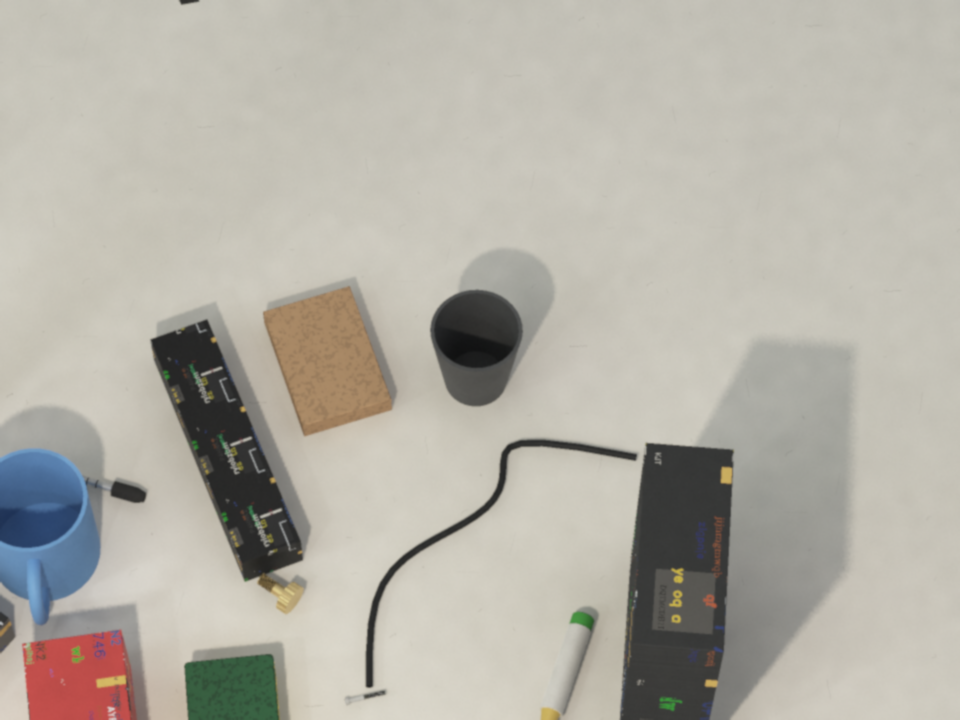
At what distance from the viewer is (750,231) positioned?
2434 millimetres

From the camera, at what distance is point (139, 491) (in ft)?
7.592

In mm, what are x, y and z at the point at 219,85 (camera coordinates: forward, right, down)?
(2493, -213, -225)

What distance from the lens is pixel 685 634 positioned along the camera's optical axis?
6.747ft

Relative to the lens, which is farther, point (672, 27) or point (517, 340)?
point (672, 27)

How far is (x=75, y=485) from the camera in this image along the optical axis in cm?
226.2

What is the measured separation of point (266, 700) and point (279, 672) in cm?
5.2

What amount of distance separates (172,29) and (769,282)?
53.9 cm

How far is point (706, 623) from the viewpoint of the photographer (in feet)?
6.760

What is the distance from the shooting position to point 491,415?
2358 millimetres

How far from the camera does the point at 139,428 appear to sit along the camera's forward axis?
2351mm

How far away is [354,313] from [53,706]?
16.02 inches

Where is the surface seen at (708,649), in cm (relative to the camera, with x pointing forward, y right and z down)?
(205.2, 15.4, 19.5)

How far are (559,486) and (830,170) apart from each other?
14.14 inches

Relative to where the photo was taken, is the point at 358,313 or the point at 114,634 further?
the point at 358,313

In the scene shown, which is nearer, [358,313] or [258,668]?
[258,668]

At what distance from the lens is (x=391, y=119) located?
2480 millimetres
